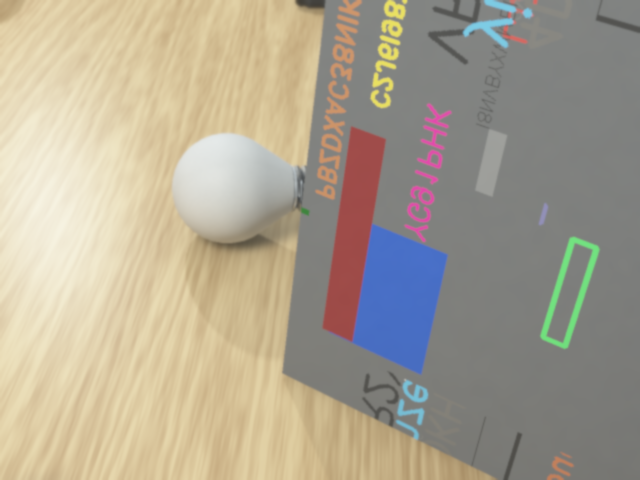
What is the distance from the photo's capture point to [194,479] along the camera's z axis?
0.214 meters

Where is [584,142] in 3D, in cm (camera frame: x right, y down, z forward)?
(4.7, -1.7, 17.6)

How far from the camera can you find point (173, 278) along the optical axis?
27.3 cm

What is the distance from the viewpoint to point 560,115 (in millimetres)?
176

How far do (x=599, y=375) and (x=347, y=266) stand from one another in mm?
58

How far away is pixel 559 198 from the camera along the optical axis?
18.4 cm

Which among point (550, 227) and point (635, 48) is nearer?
point (635, 48)

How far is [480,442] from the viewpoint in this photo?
8.68 inches

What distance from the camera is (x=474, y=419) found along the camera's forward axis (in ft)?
0.717

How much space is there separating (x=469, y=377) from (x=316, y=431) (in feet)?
0.131

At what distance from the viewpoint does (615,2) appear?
0.163 metres

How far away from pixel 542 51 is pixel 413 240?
50 mm

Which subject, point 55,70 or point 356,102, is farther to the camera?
point 55,70

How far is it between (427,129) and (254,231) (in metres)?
0.098

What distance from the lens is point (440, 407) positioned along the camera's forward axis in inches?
8.74

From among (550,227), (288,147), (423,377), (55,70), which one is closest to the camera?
(550,227)

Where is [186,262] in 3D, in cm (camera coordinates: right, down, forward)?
(-3.8, 0.6, 28.0)

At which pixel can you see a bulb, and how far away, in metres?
[234, 188], 0.270 metres
